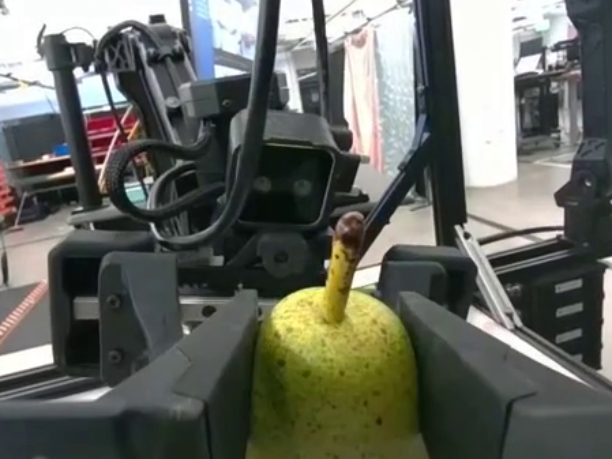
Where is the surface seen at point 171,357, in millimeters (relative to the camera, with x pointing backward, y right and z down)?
(-70, -22, 21)

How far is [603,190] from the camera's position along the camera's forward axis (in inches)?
24.61

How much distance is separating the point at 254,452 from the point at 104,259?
0.340 ft

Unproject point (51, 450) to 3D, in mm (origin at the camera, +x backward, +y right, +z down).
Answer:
(-35, -21, 18)

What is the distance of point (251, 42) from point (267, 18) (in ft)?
3.79

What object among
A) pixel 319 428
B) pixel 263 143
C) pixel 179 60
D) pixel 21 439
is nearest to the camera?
pixel 21 439

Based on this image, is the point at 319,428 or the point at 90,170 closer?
the point at 319,428

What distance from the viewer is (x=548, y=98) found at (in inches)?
188.81

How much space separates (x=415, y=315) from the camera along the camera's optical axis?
96 millimetres

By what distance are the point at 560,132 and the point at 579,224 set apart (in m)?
4.97

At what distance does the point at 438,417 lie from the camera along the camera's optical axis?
0.283ft

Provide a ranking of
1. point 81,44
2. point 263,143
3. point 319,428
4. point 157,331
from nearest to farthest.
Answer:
point 319,428
point 157,331
point 263,143
point 81,44

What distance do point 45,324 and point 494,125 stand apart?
3.95m

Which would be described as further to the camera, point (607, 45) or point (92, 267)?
point (607, 45)

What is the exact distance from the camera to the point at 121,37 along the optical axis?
1.390ft

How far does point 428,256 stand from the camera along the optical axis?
20.6cm

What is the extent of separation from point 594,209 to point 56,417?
0.75m

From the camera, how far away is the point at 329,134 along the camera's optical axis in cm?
20.3

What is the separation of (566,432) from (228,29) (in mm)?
1095

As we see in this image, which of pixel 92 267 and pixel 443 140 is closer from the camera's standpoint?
pixel 92 267

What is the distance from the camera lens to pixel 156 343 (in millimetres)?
153

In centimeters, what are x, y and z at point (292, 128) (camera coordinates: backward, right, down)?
(-19.7, -0.6, -4.5)

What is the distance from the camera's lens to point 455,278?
206 mm
